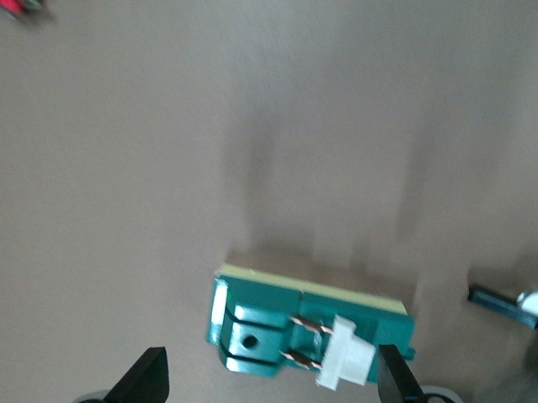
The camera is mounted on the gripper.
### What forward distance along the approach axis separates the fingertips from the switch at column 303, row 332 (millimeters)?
32

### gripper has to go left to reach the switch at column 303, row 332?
No.

